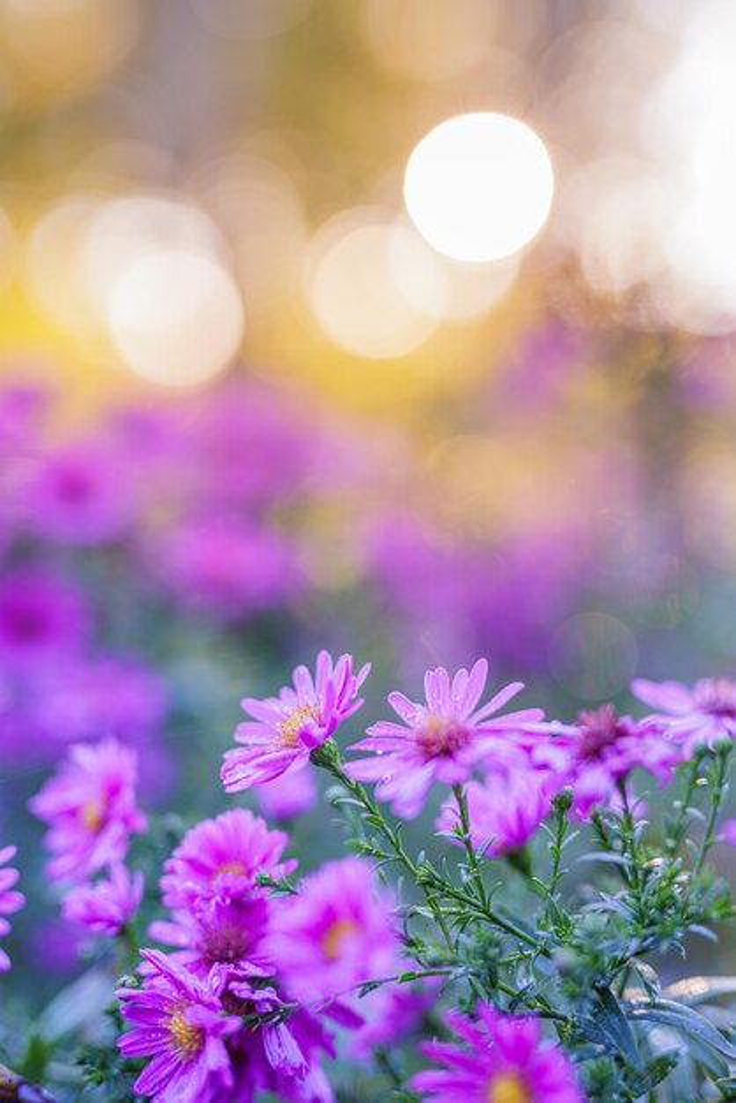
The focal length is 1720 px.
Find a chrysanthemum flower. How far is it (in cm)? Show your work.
Position in the image: (439, 737)
Endpoints: (356, 779), (522, 688)
Span in the image = √((522 − 356)² + (779 − 688)²) = 189 px
Real span ≈ 3.4 cm
Depth = focal length × real span ÷ span in the image = 1720 × 3.4 ÷ 189 = 30.9 cm
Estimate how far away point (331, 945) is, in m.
0.29
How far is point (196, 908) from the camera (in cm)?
32.1
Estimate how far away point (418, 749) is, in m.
0.31
